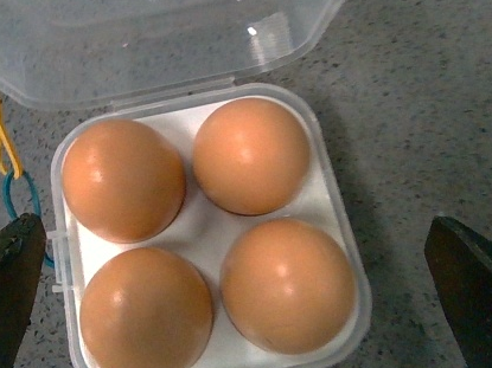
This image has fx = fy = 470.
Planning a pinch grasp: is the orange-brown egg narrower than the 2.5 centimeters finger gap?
No.
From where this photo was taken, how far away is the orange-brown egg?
Approximately 14.6 centimeters.
